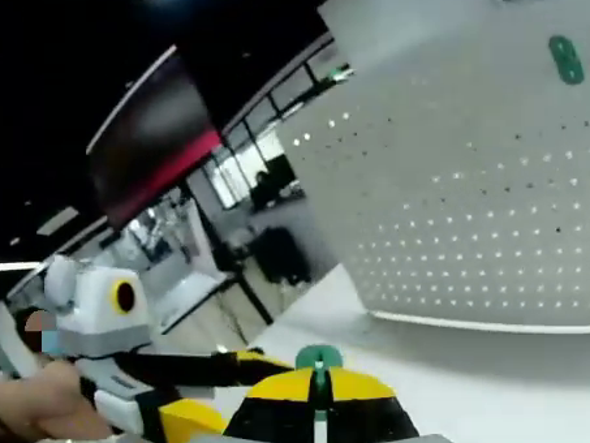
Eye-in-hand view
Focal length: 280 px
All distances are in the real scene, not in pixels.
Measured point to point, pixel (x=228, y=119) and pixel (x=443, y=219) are 5.558 meters apart.
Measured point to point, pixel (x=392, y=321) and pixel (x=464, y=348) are 0.153 meters apart.
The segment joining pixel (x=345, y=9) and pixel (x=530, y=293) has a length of 3.082 meters.
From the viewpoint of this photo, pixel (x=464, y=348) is 0.297 meters away.
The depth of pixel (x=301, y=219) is 2.709 meters.
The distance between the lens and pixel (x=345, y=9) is 2.243 meters.
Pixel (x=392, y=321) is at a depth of 0.437 meters.
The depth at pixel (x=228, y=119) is 5.216 meters.
